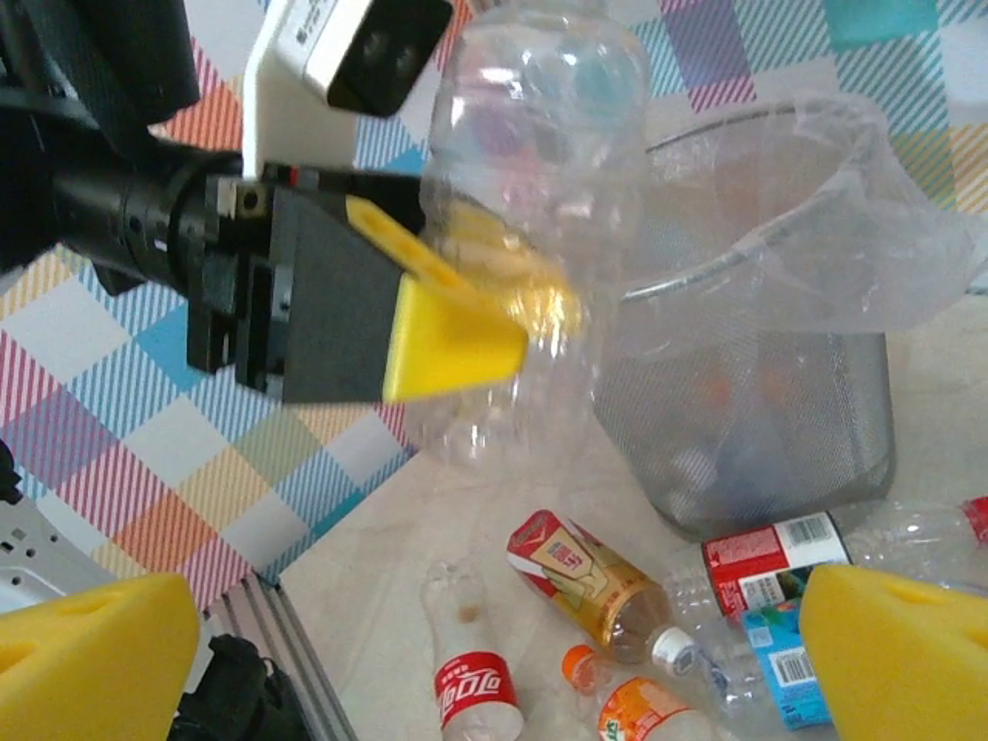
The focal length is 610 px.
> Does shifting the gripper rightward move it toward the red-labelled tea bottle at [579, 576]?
yes
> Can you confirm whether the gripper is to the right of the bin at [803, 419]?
no
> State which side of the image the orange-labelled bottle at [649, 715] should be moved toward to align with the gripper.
left
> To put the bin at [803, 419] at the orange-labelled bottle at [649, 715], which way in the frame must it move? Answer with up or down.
down
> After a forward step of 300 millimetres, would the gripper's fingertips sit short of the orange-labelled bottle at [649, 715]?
no
